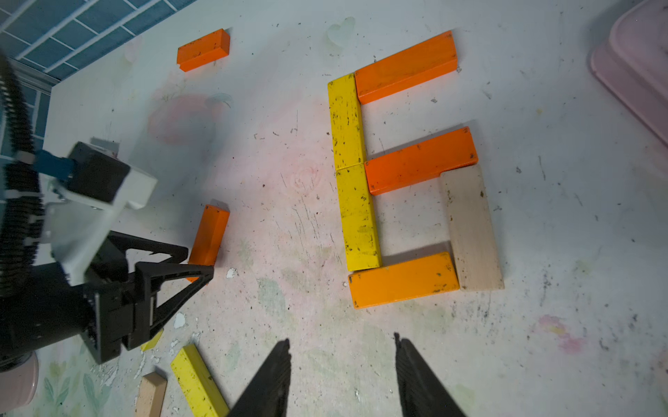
What would the bottom orange block at [423, 277] measure tip to tip, in m? Reply in plain English.
=> The object referred to as the bottom orange block at [423, 277] is roughly 0.086 m long.
Any idea how far the tan plank at [462, 184] is from the bottom orange block at [423, 277], in m? Reply in plain English.
=> The direct distance between the tan plank at [462, 184] and the bottom orange block at [423, 277] works out to 0.075 m.
How far from the camera would you say the bottom orange block at [423, 277] is, in m? Reply in plain English.
=> The distance from the camera to the bottom orange block at [423, 277] comes out to 0.189 m.
